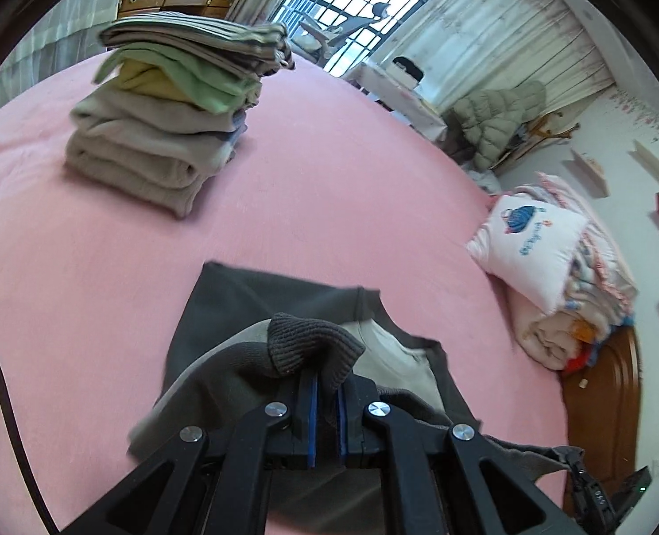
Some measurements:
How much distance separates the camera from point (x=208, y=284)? 28.3 cm
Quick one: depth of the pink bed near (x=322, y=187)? 52.1 cm
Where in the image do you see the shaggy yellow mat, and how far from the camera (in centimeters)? not found
